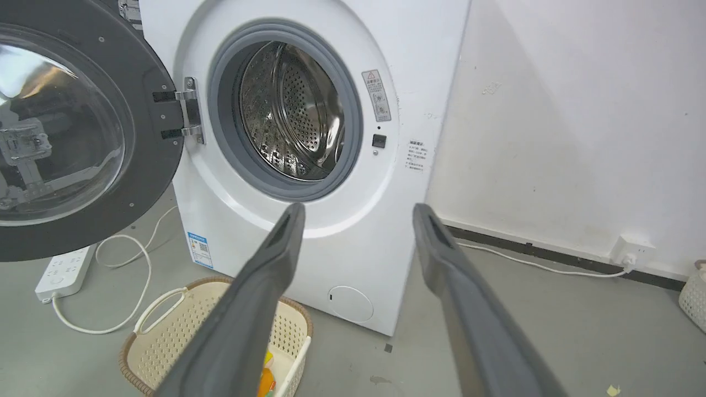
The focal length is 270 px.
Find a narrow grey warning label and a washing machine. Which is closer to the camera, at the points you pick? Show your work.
Narrow grey warning label: at (377, 95), depth ≈ 43.4 cm
Washing machine: at (386, 43), depth ≈ 38.3 cm
Compare the depths: 38.3 < 43.4
Closer: washing machine
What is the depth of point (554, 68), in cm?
74.3
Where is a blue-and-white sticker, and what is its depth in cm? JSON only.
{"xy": [200, 248], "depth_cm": 74.9}
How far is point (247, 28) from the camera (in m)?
0.467
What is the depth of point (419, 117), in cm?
40.7
